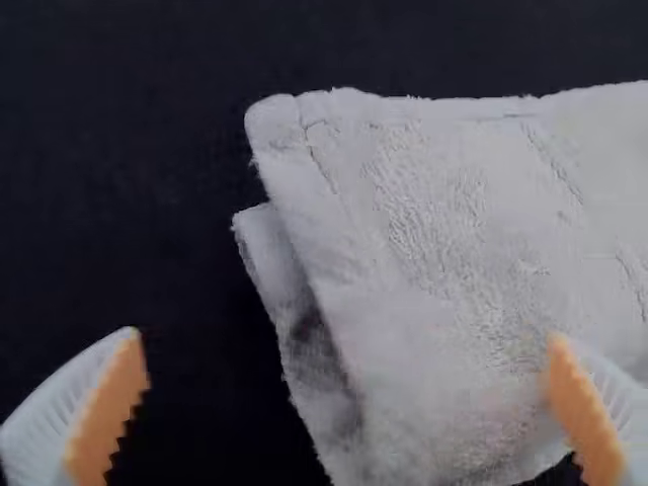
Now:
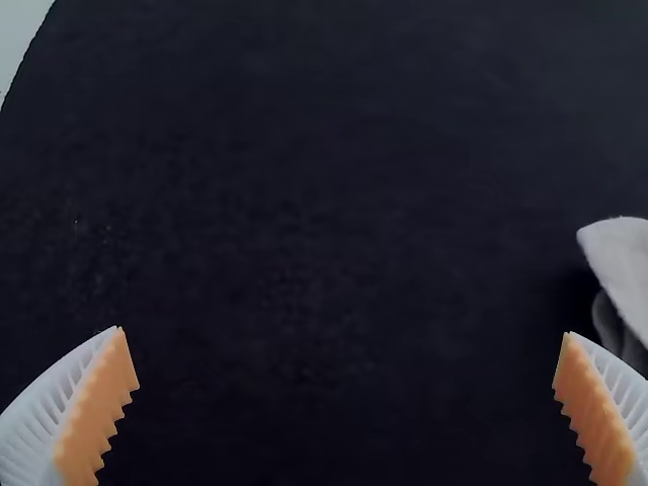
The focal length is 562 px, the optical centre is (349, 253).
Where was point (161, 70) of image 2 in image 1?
out of view
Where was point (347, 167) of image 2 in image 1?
[36, 104]
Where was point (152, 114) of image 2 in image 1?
out of view
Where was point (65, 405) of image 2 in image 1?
on the gripper
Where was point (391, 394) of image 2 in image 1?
hidden
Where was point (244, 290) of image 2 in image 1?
out of view
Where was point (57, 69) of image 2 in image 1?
out of view
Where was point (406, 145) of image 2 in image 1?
[115, 41]
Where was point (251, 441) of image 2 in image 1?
out of view
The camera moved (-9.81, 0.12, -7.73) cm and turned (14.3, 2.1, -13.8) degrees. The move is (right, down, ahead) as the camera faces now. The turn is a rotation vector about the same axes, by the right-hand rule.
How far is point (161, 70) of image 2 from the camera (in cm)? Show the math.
In image 1: out of view, so can't triangulate
Depth ≈ 23.5 cm
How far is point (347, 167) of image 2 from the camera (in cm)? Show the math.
In image 1: (36, 104)
Lens distortion: too large to triangulate
Depth ≈ 23.5 cm
